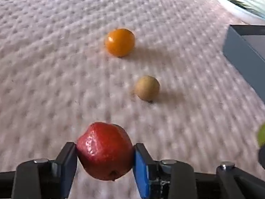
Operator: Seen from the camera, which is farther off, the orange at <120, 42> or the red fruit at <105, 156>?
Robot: The orange
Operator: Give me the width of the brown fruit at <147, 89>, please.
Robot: 2.5 centimetres
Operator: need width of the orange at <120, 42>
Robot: 3.6 centimetres
